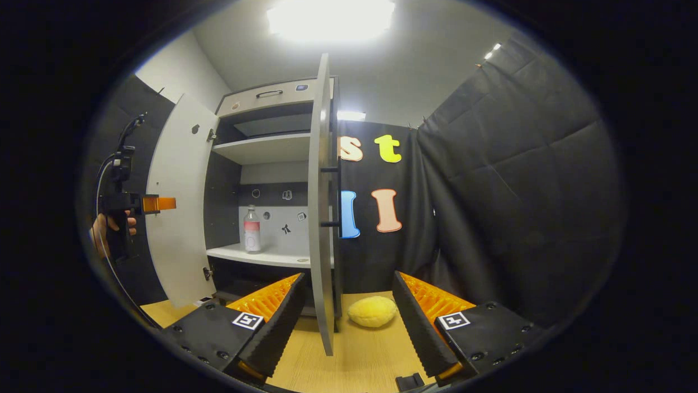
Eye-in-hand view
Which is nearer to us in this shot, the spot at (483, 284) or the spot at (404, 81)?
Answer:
the spot at (483, 284)
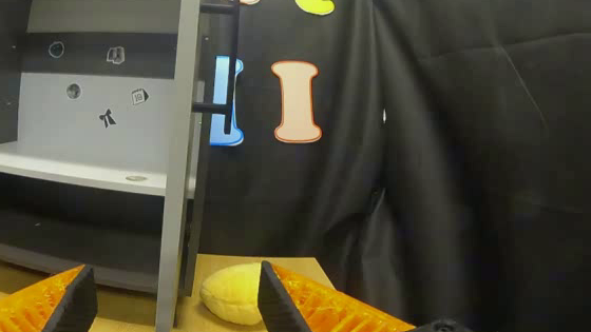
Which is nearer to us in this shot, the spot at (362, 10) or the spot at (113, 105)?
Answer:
the spot at (113, 105)
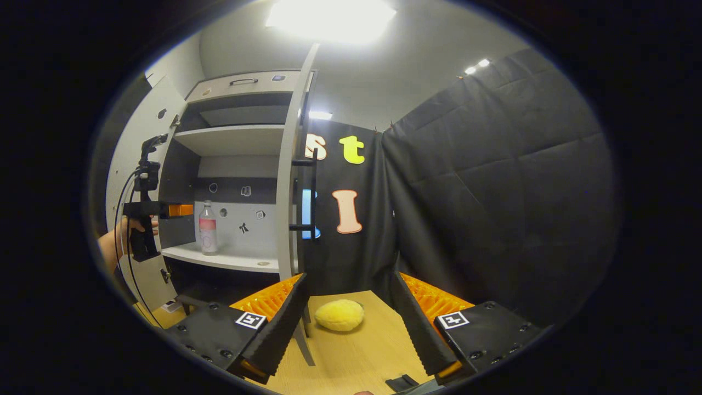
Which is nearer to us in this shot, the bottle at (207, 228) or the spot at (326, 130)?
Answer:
the bottle at (207, 228)
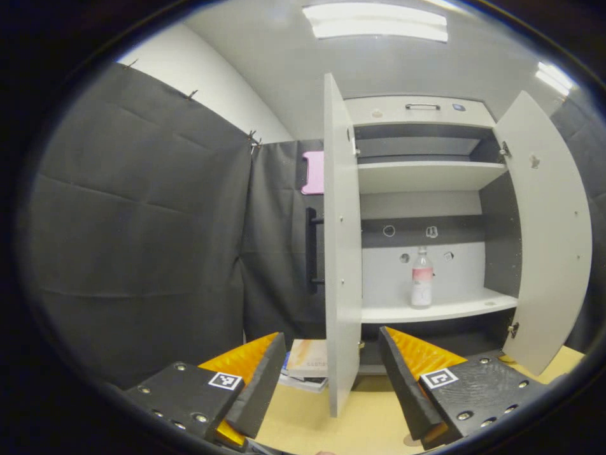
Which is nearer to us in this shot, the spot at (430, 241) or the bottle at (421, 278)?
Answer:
the bottle at (421, 278)
